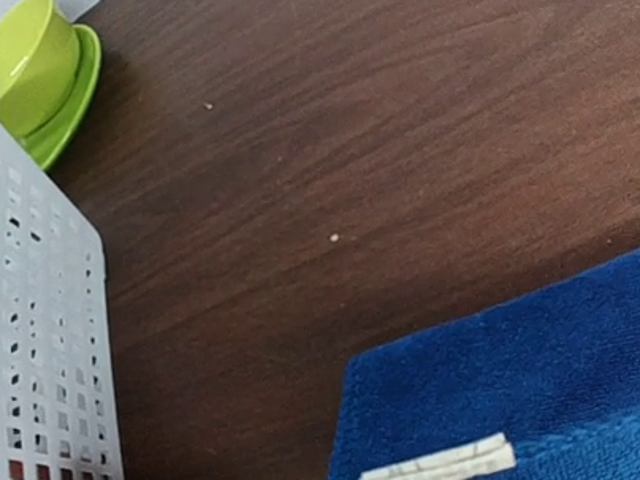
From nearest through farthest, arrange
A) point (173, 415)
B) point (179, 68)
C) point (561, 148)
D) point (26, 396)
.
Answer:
point (26, 396) → point (561, 148) → point (173, 415) → point (179, 68)

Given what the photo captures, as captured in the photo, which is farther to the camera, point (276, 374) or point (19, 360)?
point (276, 374)

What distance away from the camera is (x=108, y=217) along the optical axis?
0.888 ft

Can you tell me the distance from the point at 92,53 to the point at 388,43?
20.4 cm

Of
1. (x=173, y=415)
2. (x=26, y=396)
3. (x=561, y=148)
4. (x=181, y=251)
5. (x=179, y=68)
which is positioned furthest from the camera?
(x=179, y=68)

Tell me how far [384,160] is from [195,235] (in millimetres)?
92

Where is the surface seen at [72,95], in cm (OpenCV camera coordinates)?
(-16.2, -9.7, 31.7)

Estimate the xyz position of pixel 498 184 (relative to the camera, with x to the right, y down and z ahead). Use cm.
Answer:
(6.5, -2.0, 18.8)

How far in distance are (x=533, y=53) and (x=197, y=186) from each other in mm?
164

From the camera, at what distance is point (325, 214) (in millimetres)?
214

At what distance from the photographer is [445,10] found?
0.226m

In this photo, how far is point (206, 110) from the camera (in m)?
0.267

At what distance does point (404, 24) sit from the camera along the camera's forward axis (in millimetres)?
233

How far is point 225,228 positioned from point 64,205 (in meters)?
0.077

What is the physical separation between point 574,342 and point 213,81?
217mm

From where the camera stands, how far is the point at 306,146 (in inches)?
9.08

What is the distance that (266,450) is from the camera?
187 millimetres

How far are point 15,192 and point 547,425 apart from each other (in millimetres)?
209

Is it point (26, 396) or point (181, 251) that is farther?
point (181, 251)

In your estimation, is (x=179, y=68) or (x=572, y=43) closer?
(x=572, y=43)

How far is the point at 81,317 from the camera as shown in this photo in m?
0.210

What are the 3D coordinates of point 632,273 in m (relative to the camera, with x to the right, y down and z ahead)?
(0.102, 0.010, 0.154)

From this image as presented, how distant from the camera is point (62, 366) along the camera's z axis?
7.16 inches
